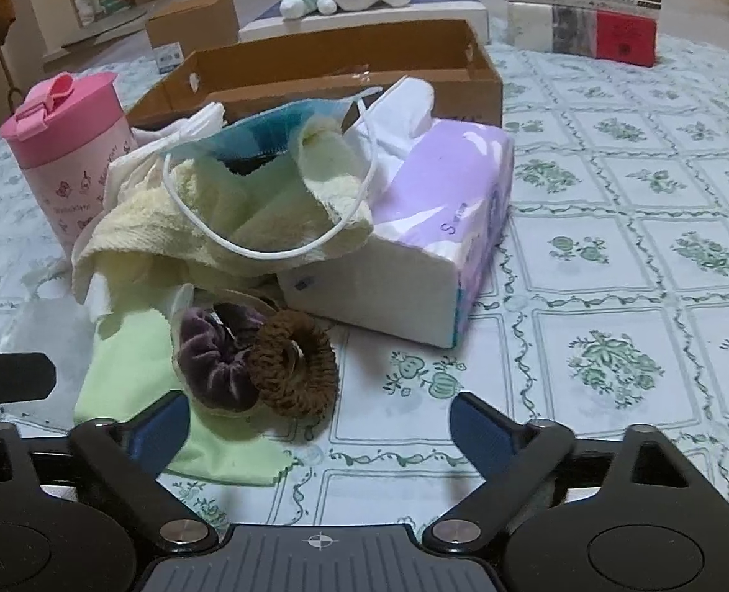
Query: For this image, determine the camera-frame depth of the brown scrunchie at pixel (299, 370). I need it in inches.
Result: 7.9
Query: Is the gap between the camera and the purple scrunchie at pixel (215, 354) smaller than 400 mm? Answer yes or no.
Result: Yes.
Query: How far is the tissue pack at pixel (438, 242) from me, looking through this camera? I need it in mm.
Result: 191
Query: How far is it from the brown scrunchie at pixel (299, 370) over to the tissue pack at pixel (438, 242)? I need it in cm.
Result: 8.1
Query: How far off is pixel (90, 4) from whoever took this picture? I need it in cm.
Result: 148.4
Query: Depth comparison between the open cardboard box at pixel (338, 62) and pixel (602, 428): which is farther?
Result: open cardboard box at pixel (338, 62)
